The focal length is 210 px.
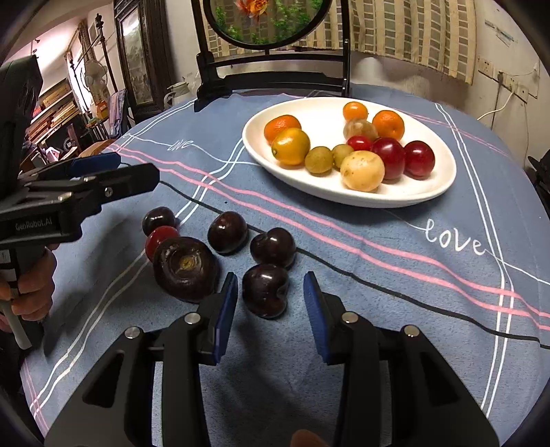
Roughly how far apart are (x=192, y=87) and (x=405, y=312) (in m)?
1.197

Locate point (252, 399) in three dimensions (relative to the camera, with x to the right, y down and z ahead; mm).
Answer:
(-11, 98, 88)

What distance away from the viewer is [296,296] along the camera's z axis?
0.130 meters

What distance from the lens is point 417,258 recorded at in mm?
130

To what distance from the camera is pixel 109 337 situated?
0.367 feet

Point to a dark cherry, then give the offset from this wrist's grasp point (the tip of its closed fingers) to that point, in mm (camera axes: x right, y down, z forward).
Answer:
(265,291), offset (-5, 0, -16)

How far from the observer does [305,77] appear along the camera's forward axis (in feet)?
1.181

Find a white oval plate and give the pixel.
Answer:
[261,151]

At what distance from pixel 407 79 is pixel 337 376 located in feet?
3.614

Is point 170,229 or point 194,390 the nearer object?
point 194,390

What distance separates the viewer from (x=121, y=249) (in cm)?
17.2

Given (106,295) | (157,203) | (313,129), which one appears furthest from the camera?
(313,129)

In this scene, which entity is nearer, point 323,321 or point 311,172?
point 323,321

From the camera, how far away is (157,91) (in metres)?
1.106

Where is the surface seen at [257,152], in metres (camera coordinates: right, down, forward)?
(-0.014, -0.071, 0.199)

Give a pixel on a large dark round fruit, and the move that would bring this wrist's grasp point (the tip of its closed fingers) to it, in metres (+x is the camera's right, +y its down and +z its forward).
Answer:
(186, 269), offset (-0.058, -0.007, -0.001)

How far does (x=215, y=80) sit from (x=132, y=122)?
5.542ft

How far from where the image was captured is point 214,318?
0.077 m

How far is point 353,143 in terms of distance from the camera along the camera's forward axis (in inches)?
7.61

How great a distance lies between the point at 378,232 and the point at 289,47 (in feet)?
3.161
